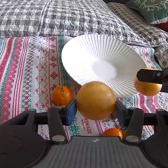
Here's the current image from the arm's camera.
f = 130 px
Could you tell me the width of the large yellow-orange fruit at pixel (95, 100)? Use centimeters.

I'd put it at 4.2 cm.

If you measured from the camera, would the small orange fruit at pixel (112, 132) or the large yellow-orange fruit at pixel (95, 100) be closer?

Pretty sure it's the large yellow-orange fruit.

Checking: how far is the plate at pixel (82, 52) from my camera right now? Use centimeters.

31.1 cm from the camera.

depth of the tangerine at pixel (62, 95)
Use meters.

About 0.205 m.

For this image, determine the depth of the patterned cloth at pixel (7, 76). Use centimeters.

Close to 21.7 cm.

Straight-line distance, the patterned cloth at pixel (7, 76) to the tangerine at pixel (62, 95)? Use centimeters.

Best guess: 13.4 cm.

